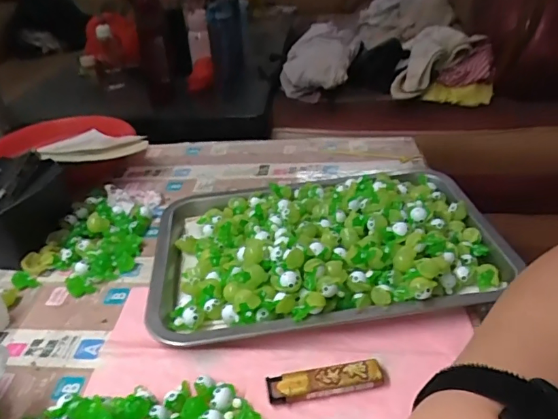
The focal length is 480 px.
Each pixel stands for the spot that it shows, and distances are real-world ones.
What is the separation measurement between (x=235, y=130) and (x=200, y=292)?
29.02 inches

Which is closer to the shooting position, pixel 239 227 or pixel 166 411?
pixel 166 411

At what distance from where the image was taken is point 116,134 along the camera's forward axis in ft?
2.163

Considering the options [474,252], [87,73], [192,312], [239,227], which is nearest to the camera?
[192,312]

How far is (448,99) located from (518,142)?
185 mm

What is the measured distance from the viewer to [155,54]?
117.3cm

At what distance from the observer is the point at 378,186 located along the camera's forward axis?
1.490ft

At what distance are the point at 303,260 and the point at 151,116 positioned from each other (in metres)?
0.822

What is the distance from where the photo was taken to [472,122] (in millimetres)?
1056

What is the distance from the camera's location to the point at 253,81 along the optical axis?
123.7 cm

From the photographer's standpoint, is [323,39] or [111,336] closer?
[111,336]

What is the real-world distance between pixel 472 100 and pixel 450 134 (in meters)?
0.086

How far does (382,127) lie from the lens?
1.054 meters

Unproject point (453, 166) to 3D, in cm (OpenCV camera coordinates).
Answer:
(41.2, -10.0, 112.5)

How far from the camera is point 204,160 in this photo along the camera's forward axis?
2.039ft

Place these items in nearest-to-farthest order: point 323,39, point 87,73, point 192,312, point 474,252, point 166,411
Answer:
point 166,411 → point 192,312 → point 474,252 → point 323,39 → point 87,73

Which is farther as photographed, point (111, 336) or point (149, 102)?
point (149, 102)

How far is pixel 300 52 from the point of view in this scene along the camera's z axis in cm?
106.0

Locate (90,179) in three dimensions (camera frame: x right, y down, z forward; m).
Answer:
(-0.220, -0.034, 0.554)

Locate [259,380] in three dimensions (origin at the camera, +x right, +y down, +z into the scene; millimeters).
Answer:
(-14, 123, 344)

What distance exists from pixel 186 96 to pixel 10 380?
0.791 metres

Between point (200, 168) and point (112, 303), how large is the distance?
235 mm

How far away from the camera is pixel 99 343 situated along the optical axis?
0.385 m
